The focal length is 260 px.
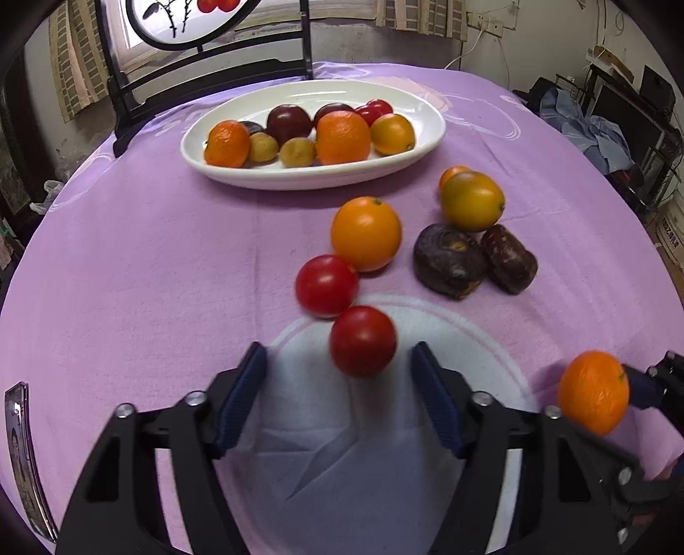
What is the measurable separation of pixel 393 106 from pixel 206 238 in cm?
25.4

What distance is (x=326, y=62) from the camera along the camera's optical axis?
0.41 meters

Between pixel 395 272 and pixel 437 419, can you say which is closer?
pixel 437 419

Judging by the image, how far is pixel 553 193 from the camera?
191 mm

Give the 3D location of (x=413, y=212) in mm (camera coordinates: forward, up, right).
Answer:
(172, 47, 52)

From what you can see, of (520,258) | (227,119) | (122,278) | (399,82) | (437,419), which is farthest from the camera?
(399,82)

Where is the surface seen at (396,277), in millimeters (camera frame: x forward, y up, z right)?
(144, 2, 32)

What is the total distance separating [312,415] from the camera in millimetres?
106

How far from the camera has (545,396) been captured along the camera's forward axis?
101 millimetres

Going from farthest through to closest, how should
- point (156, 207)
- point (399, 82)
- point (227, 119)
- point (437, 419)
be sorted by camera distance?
point (399, 82), point (227, 119), point (156, 207), point (437, 419)

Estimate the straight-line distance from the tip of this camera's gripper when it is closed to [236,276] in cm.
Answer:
7.2

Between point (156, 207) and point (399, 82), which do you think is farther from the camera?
point (399, 82)

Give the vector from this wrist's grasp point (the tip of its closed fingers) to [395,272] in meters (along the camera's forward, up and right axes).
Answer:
(0.015, 0.040, 0.033)

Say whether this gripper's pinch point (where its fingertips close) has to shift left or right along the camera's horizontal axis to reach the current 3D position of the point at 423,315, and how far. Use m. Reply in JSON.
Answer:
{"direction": "right", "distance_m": 0.045}

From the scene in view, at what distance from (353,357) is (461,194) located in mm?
103

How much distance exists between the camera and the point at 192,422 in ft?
0.20

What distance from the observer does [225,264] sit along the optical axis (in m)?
0.15

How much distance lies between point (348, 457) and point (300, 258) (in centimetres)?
10.9

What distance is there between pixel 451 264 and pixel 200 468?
13.2 cm

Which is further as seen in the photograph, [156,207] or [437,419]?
[156,207]

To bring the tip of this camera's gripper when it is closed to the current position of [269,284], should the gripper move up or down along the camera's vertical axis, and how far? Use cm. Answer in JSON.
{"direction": "up", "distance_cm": 3.3}

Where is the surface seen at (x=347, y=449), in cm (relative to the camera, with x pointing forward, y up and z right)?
(9.7, -7.3, 0.4)

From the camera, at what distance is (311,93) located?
0.28m

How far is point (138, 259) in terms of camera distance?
15.6 cm

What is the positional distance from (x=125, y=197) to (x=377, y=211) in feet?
0.86

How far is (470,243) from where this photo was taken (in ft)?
0.44

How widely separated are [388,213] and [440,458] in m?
0.12
